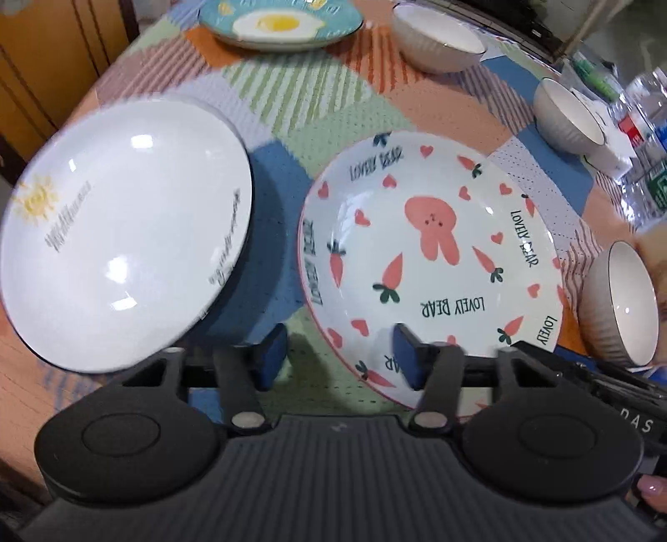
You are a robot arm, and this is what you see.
<question>Pixel (x=457, y=244) — depth?</question>
<answer>21.8 cm</answer>
<question>In the actual world, the blue egg plate near (x=284, y=21) is how far from the white sun plate near (x=126, y=233)?</question>
<answer>31.7 cm</answer>
<question>How far away does the rabbit-and-carrot plate near (x=429, y=257) sit from the point where this was shot?</question>
<answer>20.9 cm</answer>
<question>From the viewpoint of this shot, is the blue egg plate near (x=284, y=21) under 20 cm away?</question>
<answer>no</answer>
